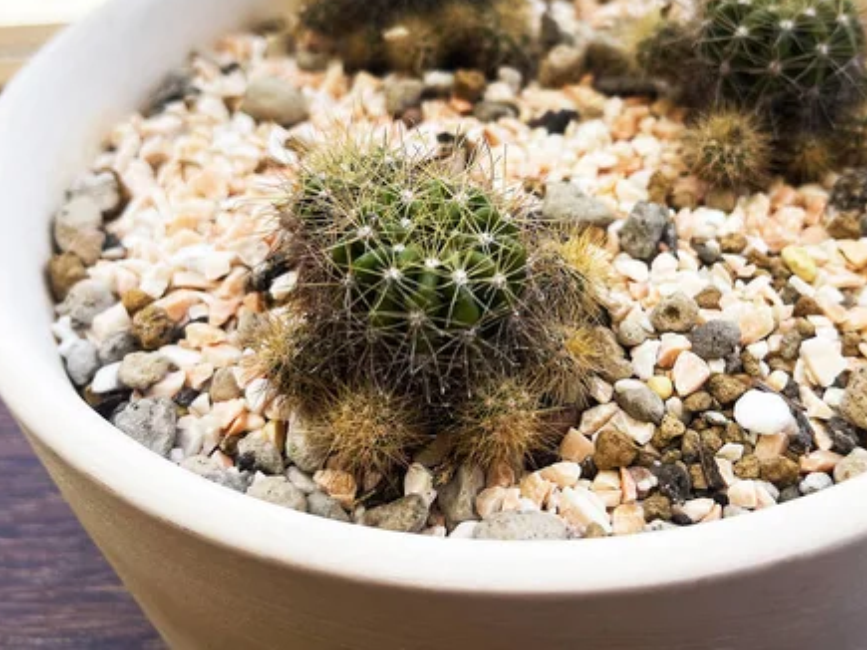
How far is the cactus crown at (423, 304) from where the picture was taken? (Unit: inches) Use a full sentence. The distance from the camera to the cactus crown at (423, 304) comes out to 8.3 in.
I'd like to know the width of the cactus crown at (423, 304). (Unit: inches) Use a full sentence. The width of the cactus crown at (423, 304) is 1.5 in.
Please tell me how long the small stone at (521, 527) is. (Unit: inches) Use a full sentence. At its longest, the small stone at (521, 527) measures roughly 0.4 in.
